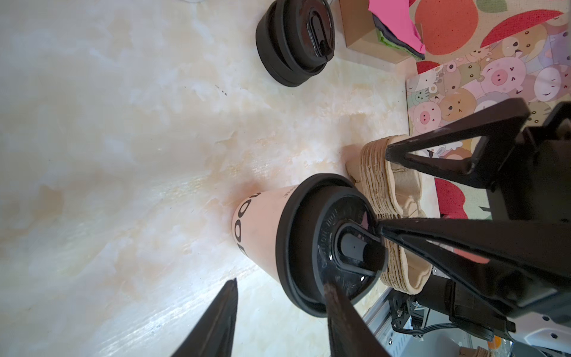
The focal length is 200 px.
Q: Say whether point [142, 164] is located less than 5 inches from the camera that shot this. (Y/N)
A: N
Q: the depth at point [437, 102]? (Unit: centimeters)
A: approximately 44.8 centimeters
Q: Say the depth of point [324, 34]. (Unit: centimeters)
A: approximately 23.5 centimeters
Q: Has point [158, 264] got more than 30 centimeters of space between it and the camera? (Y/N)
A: N
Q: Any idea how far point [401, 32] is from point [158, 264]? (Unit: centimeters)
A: approximately 47.8 centimeters
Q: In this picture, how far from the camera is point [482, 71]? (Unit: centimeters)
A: approximately 39.1 centimeters
